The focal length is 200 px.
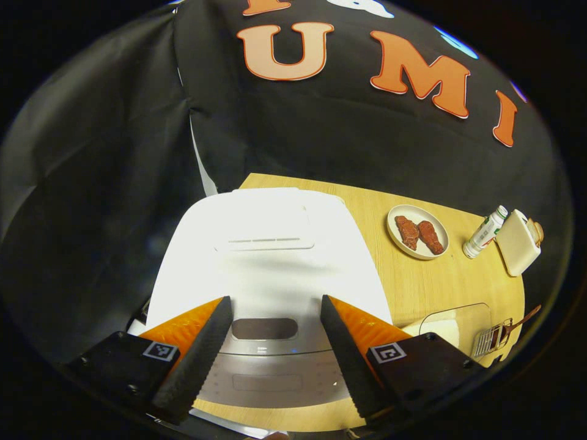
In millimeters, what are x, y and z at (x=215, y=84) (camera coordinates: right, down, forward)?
(-301, -636, 571)

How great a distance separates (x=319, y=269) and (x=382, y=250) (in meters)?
0.359

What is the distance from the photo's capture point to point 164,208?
0.741 metres

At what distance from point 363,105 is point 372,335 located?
27.08 inches

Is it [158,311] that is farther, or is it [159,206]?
[159,206]

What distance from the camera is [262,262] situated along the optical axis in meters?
0.191

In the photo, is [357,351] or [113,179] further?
[113,179]

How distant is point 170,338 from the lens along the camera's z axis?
0.248 ft

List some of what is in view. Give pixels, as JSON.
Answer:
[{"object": "rice cooker", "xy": [265, 257]}]

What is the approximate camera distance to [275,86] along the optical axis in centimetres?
54.7

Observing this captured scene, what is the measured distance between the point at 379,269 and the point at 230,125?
2.681ft

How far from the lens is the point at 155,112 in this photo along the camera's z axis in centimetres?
50.1

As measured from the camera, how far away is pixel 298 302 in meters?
0.163

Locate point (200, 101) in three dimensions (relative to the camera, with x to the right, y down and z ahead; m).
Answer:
(-0.389, -0.598, 0.636)

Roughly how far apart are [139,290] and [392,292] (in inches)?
40.08

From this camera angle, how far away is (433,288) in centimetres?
38.5

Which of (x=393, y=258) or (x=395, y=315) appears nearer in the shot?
(x=395, y=315)

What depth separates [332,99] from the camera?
0.533 metres
